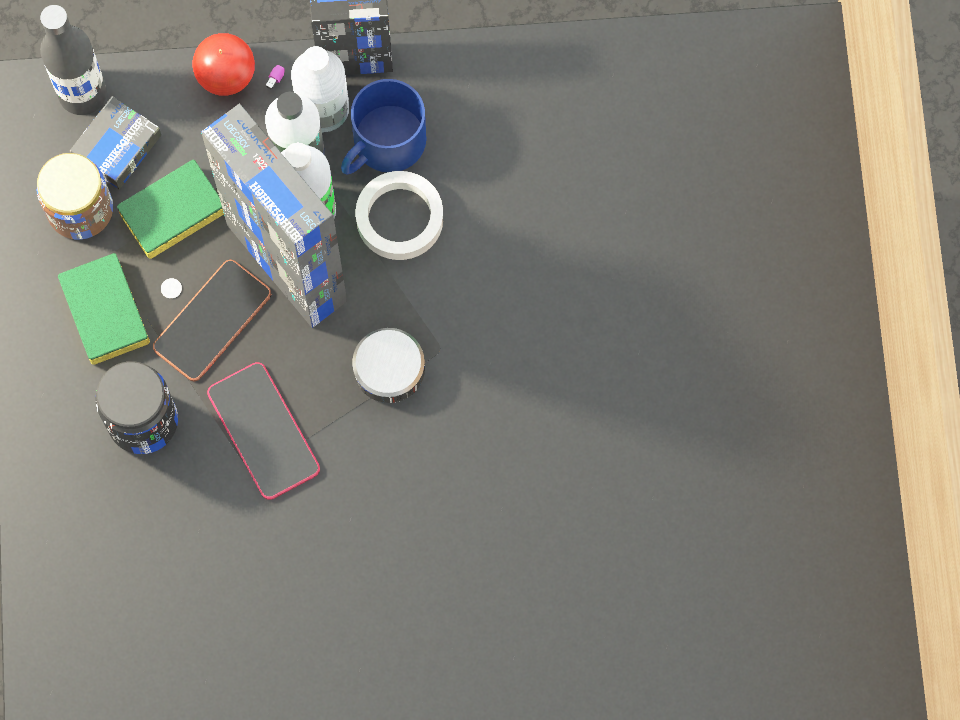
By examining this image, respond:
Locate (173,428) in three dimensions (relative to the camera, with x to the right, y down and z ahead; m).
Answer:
(-0.360, 0.080, 3.176)

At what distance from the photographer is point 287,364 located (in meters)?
3.221

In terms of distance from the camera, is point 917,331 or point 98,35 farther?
point 98,35

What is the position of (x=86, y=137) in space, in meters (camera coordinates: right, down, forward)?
(-0.476, -0.269, 3.271)

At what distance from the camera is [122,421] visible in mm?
3076

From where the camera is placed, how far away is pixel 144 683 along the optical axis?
311.6cm

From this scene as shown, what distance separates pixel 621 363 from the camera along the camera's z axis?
3.222 metres

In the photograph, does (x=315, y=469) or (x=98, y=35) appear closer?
(x=315, y=469)

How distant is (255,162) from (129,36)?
50.83 inches

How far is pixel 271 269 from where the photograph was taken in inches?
125.92

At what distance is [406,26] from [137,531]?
1277 mm

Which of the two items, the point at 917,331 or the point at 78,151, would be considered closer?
the point at 917,331

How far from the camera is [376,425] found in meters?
3.201

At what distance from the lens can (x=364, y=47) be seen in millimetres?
3245

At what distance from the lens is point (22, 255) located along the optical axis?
326.0 centimetres

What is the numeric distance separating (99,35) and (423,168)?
1.064 metres

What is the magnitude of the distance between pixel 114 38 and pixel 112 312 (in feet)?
3.513
